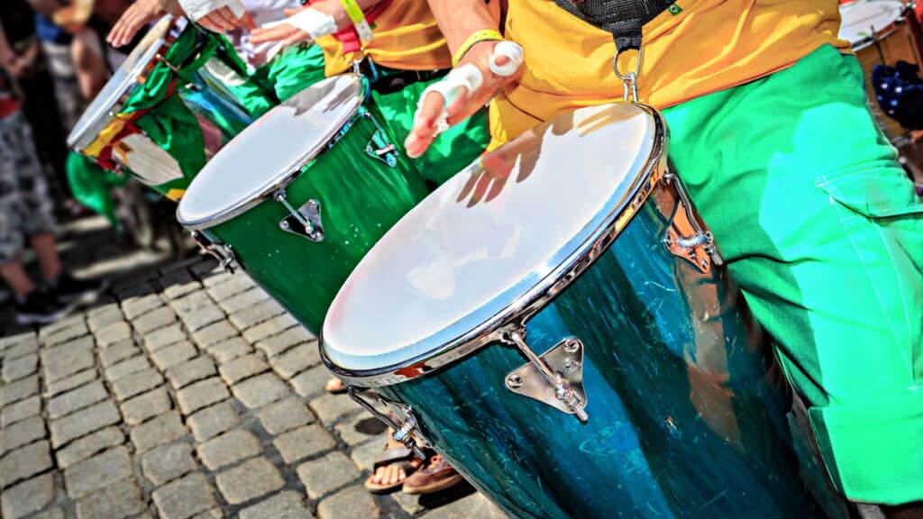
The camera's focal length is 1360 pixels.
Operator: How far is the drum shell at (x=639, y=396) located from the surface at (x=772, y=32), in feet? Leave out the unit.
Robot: 1.3
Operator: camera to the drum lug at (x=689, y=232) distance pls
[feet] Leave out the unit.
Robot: 4.1
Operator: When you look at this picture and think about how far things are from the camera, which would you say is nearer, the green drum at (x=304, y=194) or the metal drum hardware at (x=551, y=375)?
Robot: metal drum hardware
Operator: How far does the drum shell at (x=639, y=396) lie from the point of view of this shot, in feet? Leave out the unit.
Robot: 4.0
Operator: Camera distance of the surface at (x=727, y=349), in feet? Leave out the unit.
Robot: 4.2
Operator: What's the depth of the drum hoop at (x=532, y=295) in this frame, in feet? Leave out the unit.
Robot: 3.8
